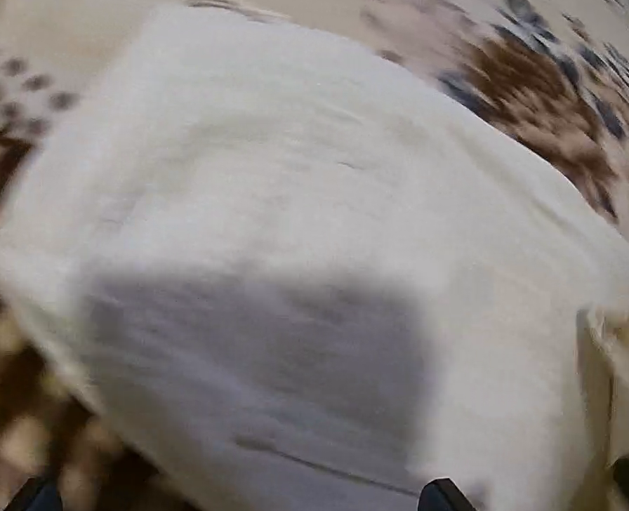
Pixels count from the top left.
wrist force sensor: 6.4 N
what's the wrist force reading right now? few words 6.4 N
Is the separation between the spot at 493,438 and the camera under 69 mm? no
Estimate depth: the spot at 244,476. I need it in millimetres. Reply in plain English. The spot at 244,476 has a depth from the camera of 119 mm.
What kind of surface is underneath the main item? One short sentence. It's on patterned fabric with a floral print.
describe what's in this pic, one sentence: A plain white piece of fabric with a dark shadow across it lies on patterned, flowery fabric, with dark gripper tips just visible at the bottom edge.
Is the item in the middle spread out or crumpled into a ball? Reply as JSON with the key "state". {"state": "spread out"}
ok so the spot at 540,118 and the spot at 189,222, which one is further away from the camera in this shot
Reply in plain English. Of the spot at 540,118 and the spot at 189,222, the one sitting further away is the spot at 540,118.
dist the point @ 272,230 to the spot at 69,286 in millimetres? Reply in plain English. In the real scene, the point @ 272,230 and the spot at 69,286 are separated by 64 mm, point to point.
